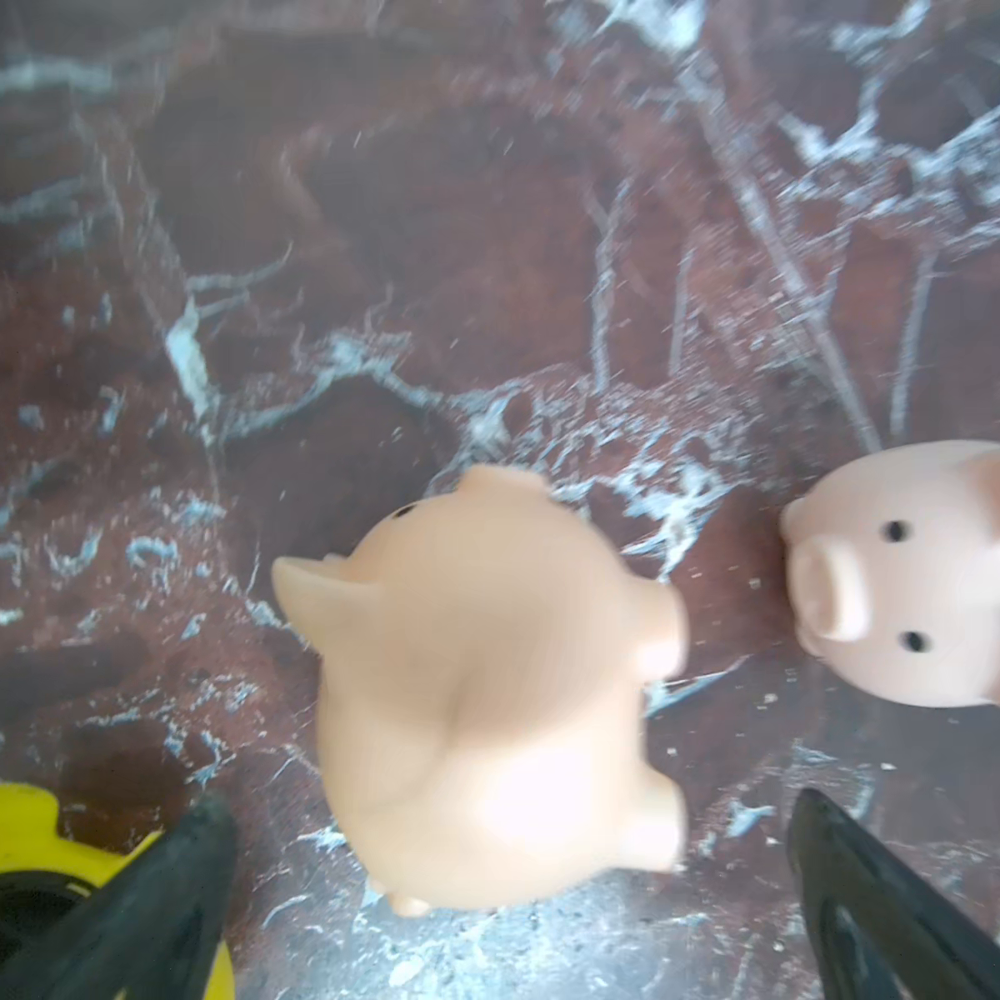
Project the centers of the pale pink piggy bank at [958, 550] and the peach-orange piggy bank at [487, 630] onto the image's horizontal axis. Which end of the resulting interval, right or left, comes from the pale pink piggy bank at [958, 550]? right
After a left-right flip of the picture, where would the pale pink piggy bank at [958, 550] sit relative to the peach-orange piggy bank at [487, 630]: right or left? left
